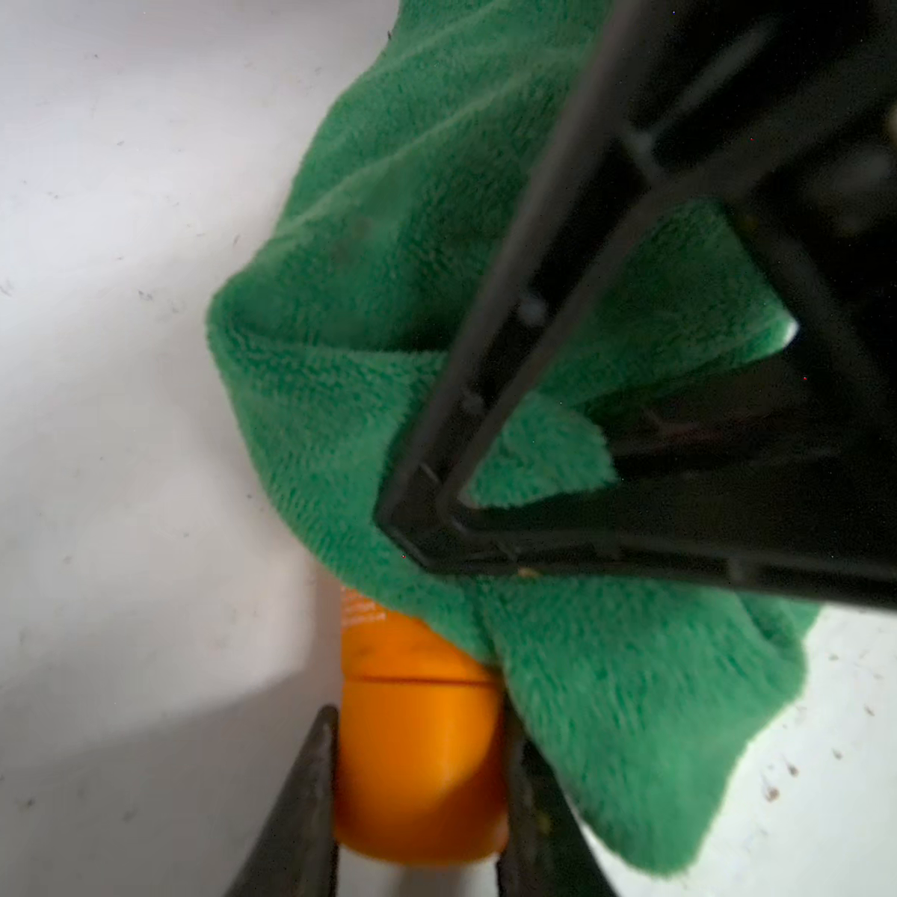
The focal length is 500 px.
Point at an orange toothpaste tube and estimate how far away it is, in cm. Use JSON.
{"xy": [419, 805], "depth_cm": 7.9}
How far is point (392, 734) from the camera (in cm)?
8.2
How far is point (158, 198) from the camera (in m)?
0.125
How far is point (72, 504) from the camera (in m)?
0.104
